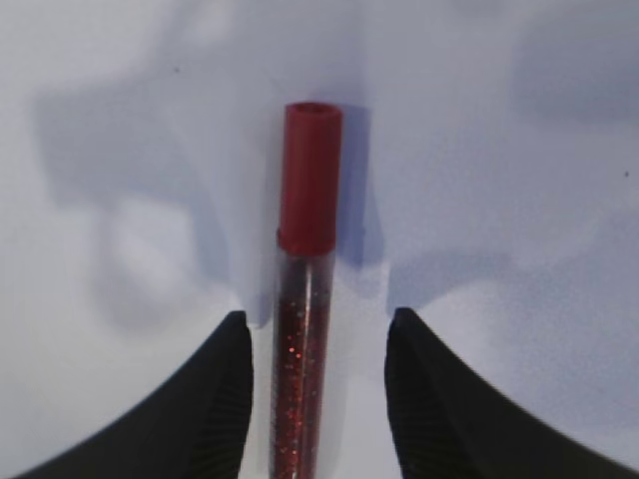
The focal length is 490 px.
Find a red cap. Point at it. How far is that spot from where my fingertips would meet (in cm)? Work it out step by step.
Where the fingertips would meet: pixel (316, 324), depth ≈ 12.1 cm
Red cap: pixel (314, 124), depth ≈ 10.2 cm
Ahead = object depth - fingertip depth = 10.2 - 12.1 = -1.9 cm
Right of the fingertips ≈ 0.0 cm
Down from the fingertips ≈ -4.6 cm
Total distance = √(ahead² + right² + down²) = √((-1.9)² + 0.0² + (-4.6)²) = 5.0 cm
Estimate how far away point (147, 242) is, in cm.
12.6
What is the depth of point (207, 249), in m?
0.127
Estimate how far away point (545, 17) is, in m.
0.102
